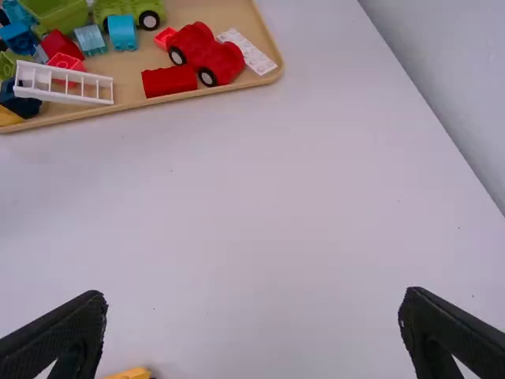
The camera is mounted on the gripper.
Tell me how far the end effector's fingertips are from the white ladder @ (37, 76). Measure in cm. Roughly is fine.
38 centimetres

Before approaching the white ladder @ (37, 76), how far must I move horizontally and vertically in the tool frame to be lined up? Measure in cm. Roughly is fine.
left: 24 centimetres, up: 4 centimetres

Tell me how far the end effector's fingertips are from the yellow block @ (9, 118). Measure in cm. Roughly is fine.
38 centimetres

